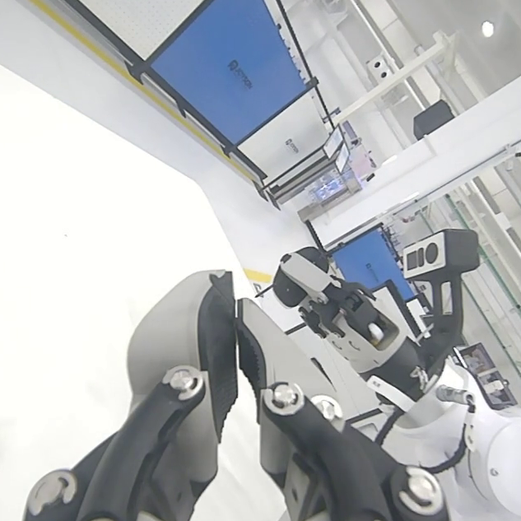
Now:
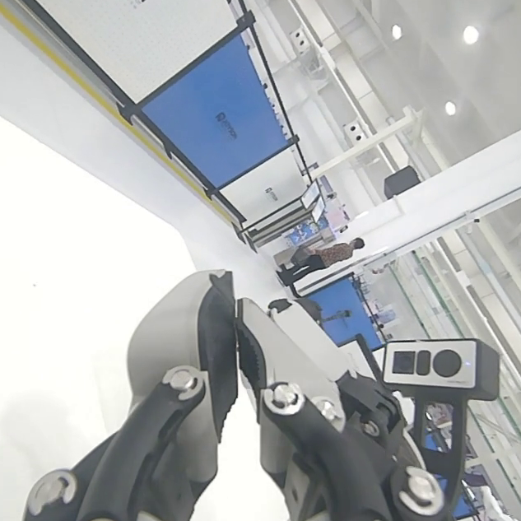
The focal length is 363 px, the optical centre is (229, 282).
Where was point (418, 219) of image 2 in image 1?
[452, 159]
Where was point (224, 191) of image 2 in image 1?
[242, 147]
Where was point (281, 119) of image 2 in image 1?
[298, 62]
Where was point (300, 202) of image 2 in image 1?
[322, 152]
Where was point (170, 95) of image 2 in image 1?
[179, 46]
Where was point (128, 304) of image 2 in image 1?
[151, 256]
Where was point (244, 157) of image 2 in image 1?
[261, 108]
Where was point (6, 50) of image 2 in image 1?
[9, 15]
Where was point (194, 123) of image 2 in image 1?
[206, 76]
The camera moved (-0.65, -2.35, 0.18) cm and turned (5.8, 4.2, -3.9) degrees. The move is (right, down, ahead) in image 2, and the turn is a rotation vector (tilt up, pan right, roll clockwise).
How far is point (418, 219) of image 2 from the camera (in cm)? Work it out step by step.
In image 1: (452, 159)
Lens distortion: small
With the camera's turn undone = (452, 159) rotated by (-5.8, -4.2, 3.9) degrees = (418, 216)
Shift in y = 216 - 219 = -3 px, too small to triangulate
Depth: about 275.2 cm
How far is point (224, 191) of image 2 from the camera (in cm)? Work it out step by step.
In image 1: (242, 147)
Lens distortion: small
With the camera's turn undone = (242, 147) rotated by (-5.8, -4.2, 3.9) degrees = (223, 188)
Shift in y = 188 - 191 = -3 px, too small to triangulate
Depth: about 257.6 cm
